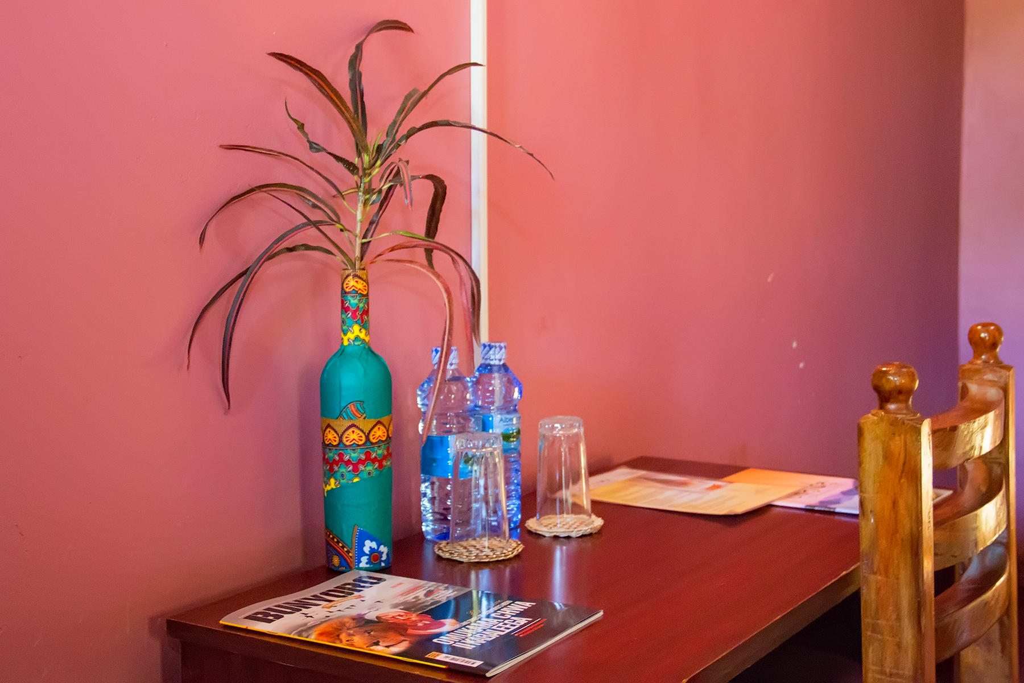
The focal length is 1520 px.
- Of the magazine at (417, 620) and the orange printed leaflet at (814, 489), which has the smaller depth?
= magazine
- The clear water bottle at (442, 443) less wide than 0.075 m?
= Yes.
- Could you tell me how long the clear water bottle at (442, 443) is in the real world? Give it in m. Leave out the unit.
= 0.21
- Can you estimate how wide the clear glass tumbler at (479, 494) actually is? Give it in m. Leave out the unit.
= 0.05
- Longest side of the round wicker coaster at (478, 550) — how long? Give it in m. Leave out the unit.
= 0.09
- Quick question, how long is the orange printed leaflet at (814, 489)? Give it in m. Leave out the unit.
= 0.28
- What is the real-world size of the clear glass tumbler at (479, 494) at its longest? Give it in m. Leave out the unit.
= 0.12
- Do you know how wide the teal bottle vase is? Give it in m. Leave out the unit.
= 0.07
